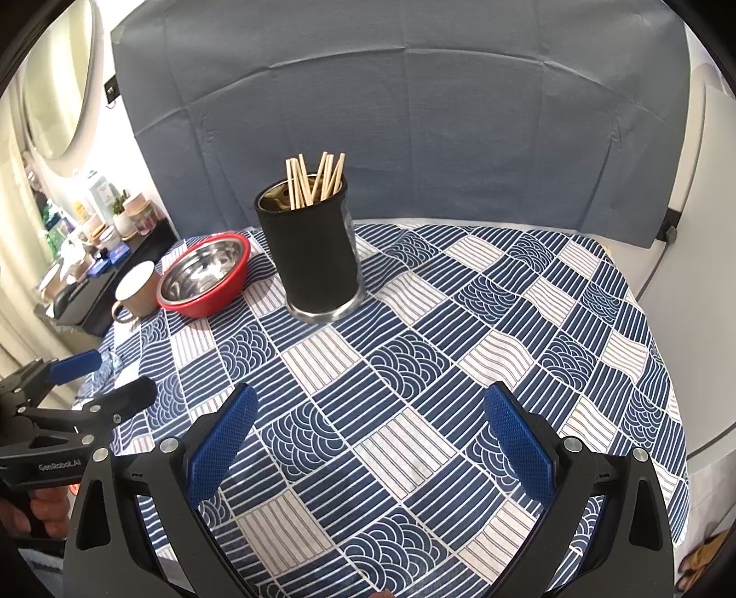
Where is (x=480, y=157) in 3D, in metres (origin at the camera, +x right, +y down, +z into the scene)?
(0.184, -0.240, 0.382)

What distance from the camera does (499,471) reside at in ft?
0.710

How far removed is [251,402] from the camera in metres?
0.115

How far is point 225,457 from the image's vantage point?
0.085m

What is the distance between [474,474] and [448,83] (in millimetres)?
486

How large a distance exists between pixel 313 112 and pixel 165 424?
0.497 m

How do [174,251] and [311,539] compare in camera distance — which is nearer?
[311,539]

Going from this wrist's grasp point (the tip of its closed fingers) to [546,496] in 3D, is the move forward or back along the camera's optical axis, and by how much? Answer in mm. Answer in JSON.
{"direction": "back", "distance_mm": 70}

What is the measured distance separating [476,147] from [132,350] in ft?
2.182

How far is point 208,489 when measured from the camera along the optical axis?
0.223ft

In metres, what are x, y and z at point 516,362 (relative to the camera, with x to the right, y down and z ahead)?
(0.175, 0.064, 0.293)

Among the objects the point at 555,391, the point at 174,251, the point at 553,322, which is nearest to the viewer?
the point at 555,391

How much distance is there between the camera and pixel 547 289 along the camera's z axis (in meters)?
0.362

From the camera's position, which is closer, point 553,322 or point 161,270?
point 553,322

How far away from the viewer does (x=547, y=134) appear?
31.8 centimetres

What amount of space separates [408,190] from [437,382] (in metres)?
0.323

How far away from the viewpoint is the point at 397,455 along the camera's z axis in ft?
0.803

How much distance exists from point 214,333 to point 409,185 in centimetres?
39.0

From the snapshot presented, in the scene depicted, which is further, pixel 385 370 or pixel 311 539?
pixel 385 370

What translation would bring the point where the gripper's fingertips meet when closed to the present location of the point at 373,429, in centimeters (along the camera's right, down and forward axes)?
(0.6, 8.6, 13.6)

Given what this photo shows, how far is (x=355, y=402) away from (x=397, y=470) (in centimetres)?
8.5

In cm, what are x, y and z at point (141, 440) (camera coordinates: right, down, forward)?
(-30.1, 17.8, 25.7)

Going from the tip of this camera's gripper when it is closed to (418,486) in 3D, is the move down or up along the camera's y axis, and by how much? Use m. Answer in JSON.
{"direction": "down", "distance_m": 0.129}

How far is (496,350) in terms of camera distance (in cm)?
30.8

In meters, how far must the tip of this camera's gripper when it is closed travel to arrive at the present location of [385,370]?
0.186

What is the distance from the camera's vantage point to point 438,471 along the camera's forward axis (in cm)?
22.8

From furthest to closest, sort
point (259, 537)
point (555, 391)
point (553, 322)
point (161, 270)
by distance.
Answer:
point (161, 270) → point (553, 322) → point (555, 391) → point (259, 537)
